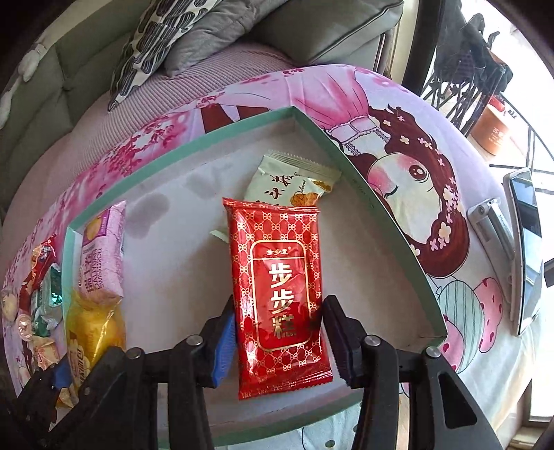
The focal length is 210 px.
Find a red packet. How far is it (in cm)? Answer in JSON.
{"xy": [274, 242], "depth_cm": 11.3}
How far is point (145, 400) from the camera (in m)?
0.047
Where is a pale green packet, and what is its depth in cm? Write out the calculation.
Location: (285, 180)
Edges: (254, 174), (330, 191)
Span in pixels = sqrt((330 - 254)^2 + (191 - 174)^2) = 78 px
Real span: about 6.0 cm
Depth = focal length * real span / span in pixels = 210 * 6.0 / 78 = 16.2 cm
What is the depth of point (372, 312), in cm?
12.9
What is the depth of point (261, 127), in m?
0.183
